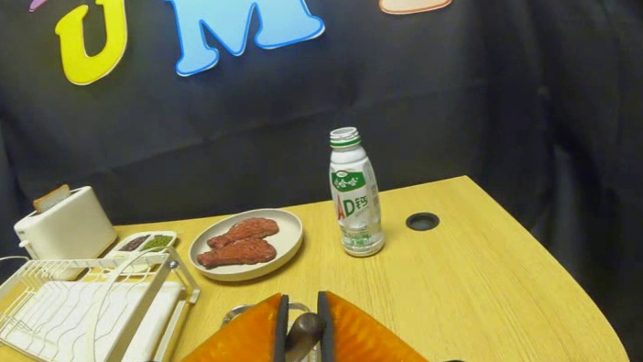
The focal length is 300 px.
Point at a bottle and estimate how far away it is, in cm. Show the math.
Pixel: (353, 174)
Opposite edges: (331, 196), (376, 187)
Span in pixels = √((376 − 331)² + (196 − 187)²) = 46 px
Real span ≈ 5.7 cm
Distance = focal length × real span / span in pixels = 300 × 5.7 / 46 = 37.2 cm
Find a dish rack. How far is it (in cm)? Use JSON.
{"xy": [88, 312], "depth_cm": 33.2}
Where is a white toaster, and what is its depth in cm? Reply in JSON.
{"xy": [67, 232], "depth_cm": 46.2}
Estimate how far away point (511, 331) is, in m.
0.197
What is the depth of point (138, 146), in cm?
66.3
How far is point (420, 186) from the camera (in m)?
0.581
